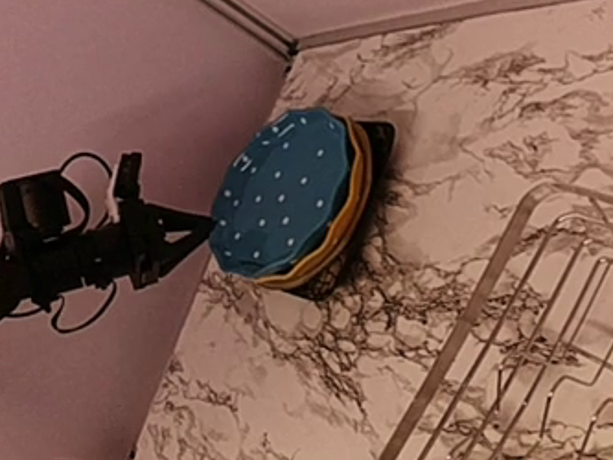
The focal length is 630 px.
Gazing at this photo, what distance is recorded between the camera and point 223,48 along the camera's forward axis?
91.7 cm

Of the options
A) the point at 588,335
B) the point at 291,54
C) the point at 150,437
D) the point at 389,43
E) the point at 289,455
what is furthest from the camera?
the point at 291,54

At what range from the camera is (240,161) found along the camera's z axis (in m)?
0.73

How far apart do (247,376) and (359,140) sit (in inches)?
11.14

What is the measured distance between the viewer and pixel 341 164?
0.61 m

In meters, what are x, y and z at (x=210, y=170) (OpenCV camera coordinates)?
(-0.141, -0.087, 0.924)

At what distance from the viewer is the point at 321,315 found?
2.069 ft

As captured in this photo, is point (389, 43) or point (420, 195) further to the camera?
point (389, 43)

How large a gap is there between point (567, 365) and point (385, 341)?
0.592ft

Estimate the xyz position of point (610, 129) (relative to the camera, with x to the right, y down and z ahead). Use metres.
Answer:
(0.236, -0.076, 0.451)

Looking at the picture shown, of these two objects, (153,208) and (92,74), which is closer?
(153,208)

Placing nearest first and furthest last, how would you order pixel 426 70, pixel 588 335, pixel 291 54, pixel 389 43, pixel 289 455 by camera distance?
pixel 588 335 < pixel 289 455 < pixel 426 70 < pixel 389 43 < pixel 291 54

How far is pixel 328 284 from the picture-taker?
63.3cm

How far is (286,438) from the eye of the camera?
0.60 metres

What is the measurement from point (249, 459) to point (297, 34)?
2.018 feet

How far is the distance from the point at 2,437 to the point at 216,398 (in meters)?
0.34

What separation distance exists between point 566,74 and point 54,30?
2.088 ft

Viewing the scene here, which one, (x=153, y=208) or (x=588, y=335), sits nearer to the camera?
(x=588, y=335)

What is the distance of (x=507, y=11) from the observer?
590 millimetres

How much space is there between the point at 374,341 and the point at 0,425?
0.56 m

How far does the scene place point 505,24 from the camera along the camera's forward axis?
1.920 ft

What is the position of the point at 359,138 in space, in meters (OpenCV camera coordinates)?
(0.053, -0.090, 0.621)

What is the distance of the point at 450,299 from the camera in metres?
0.51
